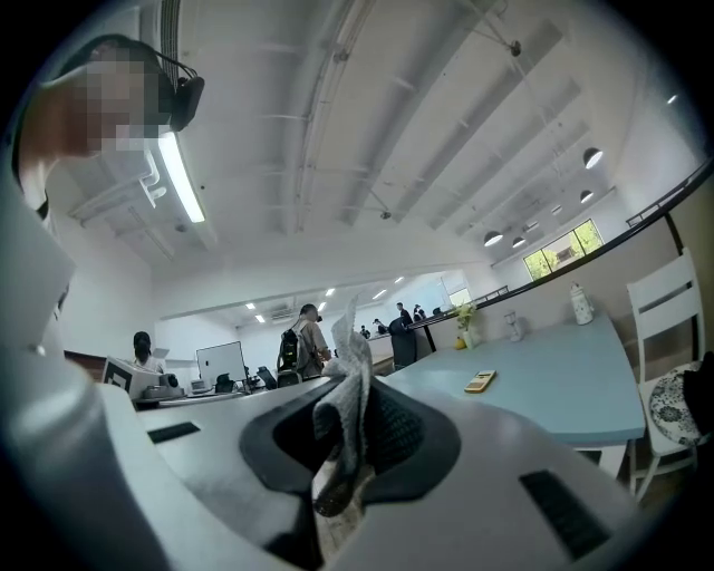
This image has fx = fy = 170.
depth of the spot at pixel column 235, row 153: About 1.44 m.
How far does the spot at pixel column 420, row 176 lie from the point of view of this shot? I'd estimate 2.98 m.
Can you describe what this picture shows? It is a wide fisheye view of a bright, open indoor space with a gripper holding a crumpled grey-white cloth-like item, a light blue table and white chair to the right, and several people around the room.
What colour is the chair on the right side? The chair is white.
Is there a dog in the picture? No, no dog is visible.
